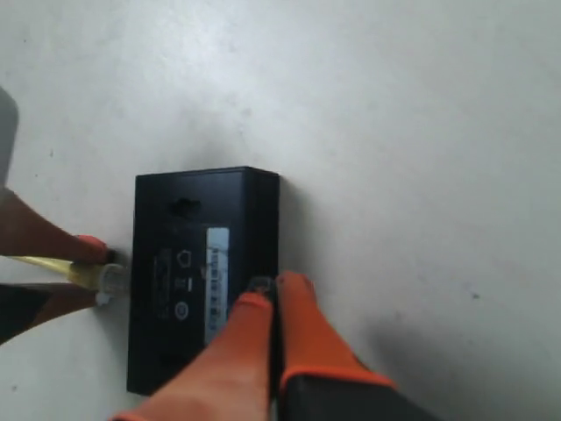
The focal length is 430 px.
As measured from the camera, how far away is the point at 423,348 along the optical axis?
12.8 centimetres

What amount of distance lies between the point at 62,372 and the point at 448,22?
0.731ft

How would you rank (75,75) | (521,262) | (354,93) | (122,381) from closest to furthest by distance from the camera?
(521,262) → (354,93) → (122,381) → (75,75)

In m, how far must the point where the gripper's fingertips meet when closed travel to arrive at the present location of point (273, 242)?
0.032

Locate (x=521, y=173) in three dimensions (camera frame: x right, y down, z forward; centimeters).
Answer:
(6.6, -0.6, 11.9)

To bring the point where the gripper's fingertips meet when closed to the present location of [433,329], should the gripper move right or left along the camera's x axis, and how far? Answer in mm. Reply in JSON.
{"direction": "right", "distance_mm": 46}

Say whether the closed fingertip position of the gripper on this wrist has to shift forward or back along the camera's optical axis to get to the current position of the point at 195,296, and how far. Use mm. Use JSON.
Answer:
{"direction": "forward", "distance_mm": 23}

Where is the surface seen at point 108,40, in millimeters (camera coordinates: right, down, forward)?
(-83, -74, 210)

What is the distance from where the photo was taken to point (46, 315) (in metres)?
0.166

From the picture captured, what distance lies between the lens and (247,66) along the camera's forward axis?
168mm

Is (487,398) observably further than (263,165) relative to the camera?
No

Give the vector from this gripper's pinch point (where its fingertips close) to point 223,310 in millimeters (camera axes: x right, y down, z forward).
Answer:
(-17, 5, 17)

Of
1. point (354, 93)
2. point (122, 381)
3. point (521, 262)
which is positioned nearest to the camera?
point (521, 262)

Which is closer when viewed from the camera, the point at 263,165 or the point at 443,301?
the point at 443,301

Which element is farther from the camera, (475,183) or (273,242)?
(273,242)

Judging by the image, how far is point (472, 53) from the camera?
0.128 metres

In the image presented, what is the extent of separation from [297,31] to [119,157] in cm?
10.1

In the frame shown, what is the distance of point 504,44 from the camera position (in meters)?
0.124

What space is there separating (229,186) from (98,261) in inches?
3.35

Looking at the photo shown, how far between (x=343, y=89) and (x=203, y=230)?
0.067m

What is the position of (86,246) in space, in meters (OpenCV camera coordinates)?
(-0.081, 0.022, 0.182)

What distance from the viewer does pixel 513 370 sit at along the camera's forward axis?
0.116 meters

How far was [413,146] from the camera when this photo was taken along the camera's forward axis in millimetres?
134

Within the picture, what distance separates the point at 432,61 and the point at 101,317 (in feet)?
0.570

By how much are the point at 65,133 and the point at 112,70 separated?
44 millimetres

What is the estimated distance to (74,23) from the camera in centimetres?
22.4

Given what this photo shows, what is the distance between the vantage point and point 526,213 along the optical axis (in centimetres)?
11.8
